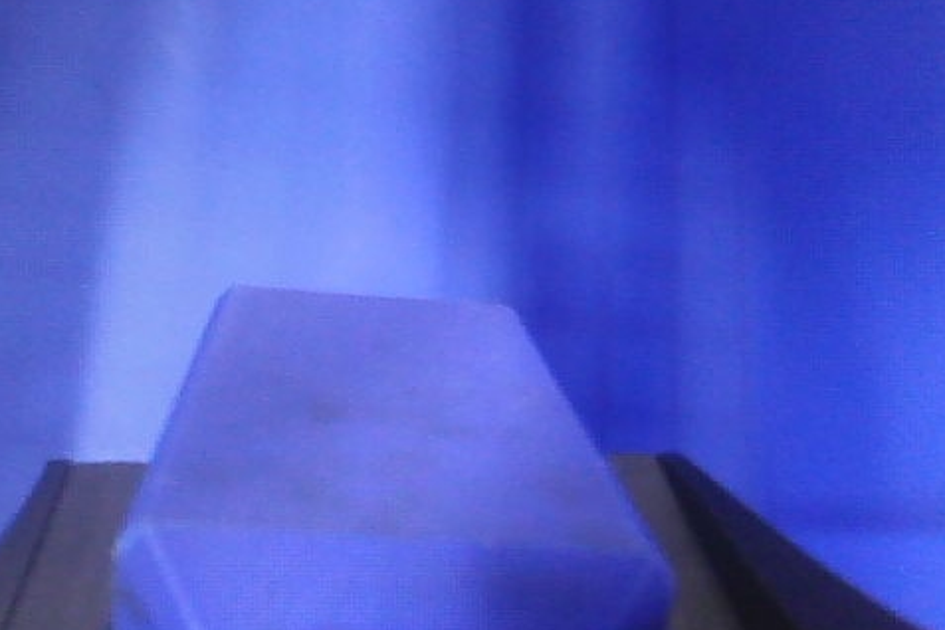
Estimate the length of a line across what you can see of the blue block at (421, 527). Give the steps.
Real size: about 3.9 cm
Opposite edges: (125, 527), (638, 527)
Size in pixels = 638 - 125 = 513 px
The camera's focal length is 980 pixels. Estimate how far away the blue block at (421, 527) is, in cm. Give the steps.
Distance = focal length * real size / size in pixels = 980 * 3.9 / 513 = 7.5 cm
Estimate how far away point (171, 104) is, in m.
0.375
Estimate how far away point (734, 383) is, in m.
0.374
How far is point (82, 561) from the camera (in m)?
0.088
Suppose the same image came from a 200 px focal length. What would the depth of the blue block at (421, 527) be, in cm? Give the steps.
Distance = focal length * real size / size in pixels = 200 * 3.9 / 513 = 1.5 cm
